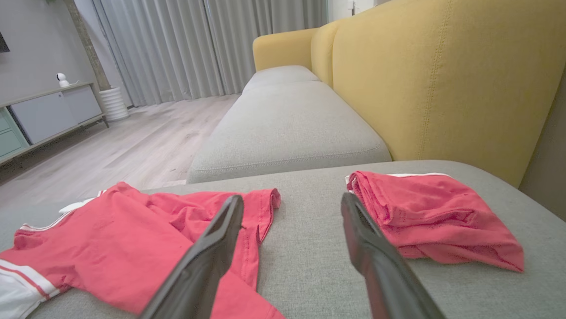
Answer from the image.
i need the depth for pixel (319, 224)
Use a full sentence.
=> The z-distance from the camera to pixel (319, 224) is 30.5cm.
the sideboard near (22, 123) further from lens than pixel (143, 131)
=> no
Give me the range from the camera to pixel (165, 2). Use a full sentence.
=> Pixel (165, 2) lies at roughly 330.4cm from the camera.
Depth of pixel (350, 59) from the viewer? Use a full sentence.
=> The range from the camera to pixel (350, 59) is 105.6cm.
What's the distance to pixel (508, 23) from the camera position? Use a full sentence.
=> In camera coordinates, pixel (508, 23) has a depth of 43.8cm.
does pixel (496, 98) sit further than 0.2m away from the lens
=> yes
